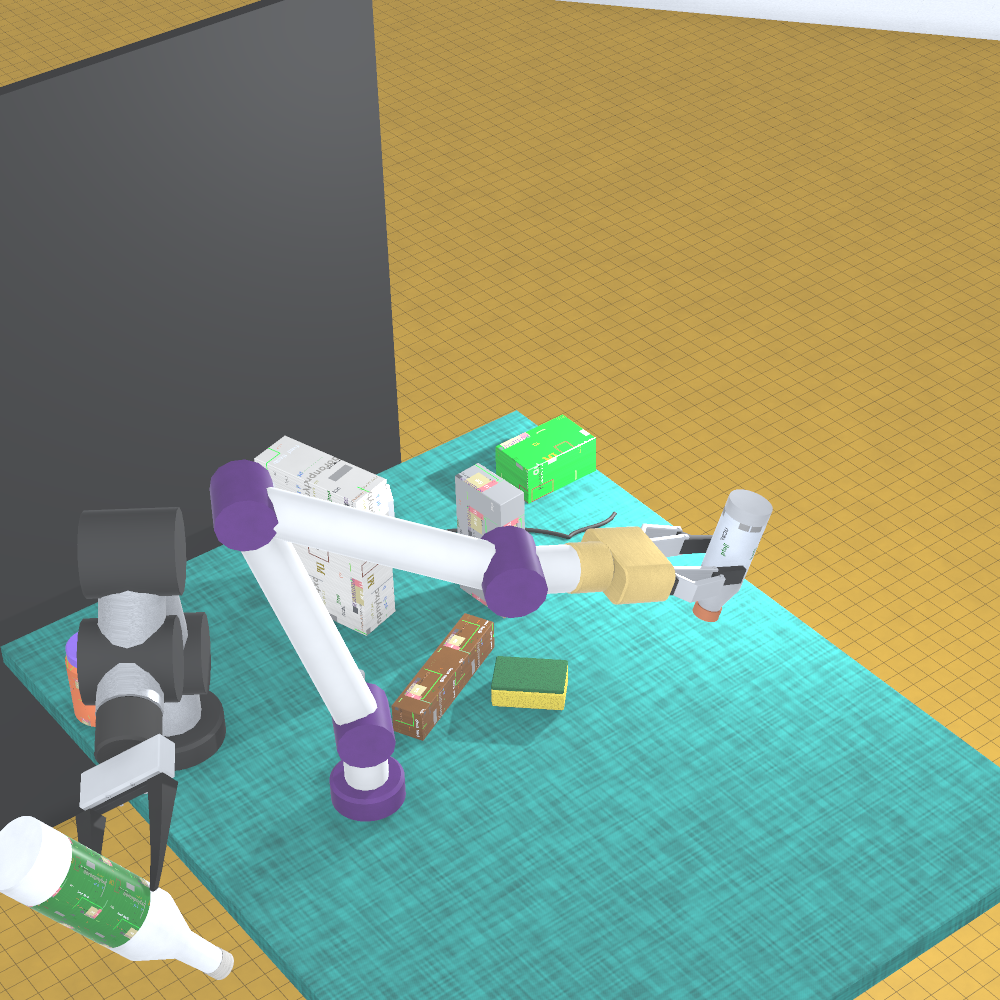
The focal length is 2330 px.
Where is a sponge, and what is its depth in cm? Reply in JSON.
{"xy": [529, 683], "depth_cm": 275.3}
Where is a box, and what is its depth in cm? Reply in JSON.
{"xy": [546, 458], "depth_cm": 306.8}
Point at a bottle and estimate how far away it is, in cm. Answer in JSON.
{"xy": [99, 898], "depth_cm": 224.7}
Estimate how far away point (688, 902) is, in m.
2.516
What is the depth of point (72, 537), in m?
3.298
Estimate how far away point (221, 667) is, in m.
2.839
